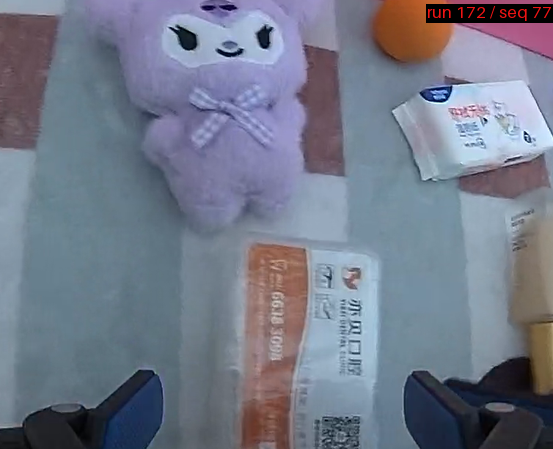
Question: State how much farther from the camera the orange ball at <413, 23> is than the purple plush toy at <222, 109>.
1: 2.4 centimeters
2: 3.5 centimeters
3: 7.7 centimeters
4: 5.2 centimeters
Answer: 4

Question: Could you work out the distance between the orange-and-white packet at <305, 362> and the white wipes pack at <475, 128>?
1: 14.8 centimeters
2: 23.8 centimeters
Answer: 1

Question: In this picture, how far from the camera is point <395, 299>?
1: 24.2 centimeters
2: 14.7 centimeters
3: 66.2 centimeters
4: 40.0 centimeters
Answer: 1

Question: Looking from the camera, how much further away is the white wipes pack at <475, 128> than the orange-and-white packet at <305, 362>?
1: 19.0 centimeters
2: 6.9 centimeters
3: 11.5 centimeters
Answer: 2

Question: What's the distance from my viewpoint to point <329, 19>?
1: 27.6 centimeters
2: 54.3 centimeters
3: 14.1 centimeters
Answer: 1

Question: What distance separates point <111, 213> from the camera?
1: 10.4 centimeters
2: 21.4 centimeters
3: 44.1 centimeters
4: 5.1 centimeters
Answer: 2

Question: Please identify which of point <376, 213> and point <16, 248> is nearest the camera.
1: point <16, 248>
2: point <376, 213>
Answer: 1

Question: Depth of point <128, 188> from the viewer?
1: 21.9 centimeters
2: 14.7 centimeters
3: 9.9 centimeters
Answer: 1

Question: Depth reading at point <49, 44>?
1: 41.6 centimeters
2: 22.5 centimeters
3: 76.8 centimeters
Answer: 2

